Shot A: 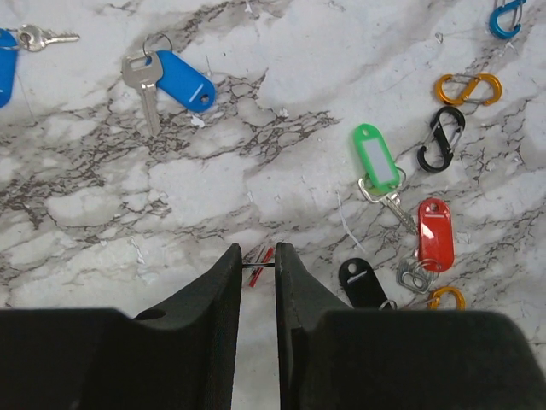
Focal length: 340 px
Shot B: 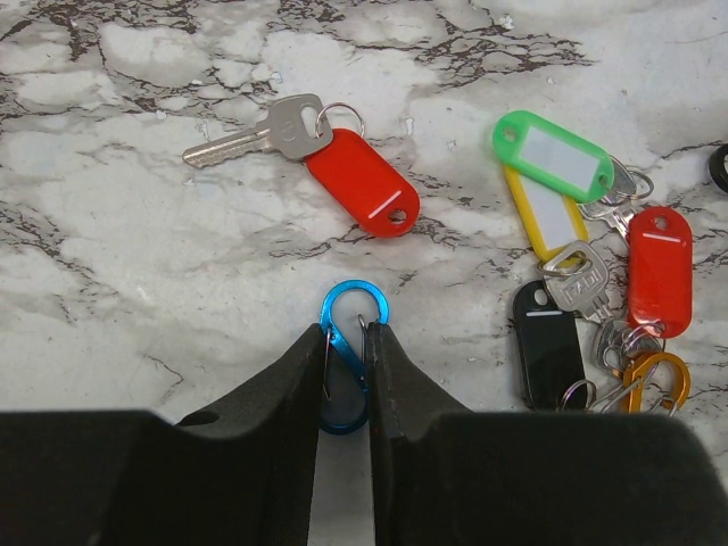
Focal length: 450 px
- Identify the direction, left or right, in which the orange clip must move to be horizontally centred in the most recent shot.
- Left.
